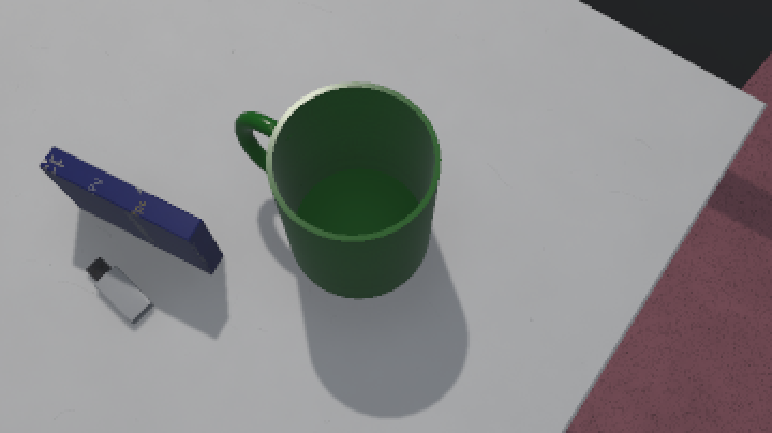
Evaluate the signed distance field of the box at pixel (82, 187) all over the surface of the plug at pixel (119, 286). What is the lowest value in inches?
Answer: 1
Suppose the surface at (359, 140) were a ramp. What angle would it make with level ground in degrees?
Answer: 90
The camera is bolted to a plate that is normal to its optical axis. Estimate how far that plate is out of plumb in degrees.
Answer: 69
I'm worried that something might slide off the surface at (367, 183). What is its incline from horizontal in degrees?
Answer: 1
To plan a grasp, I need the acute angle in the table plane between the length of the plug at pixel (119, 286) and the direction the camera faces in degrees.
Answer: 48
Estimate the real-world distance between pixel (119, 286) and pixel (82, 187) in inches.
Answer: 3
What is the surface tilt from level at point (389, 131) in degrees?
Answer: 90
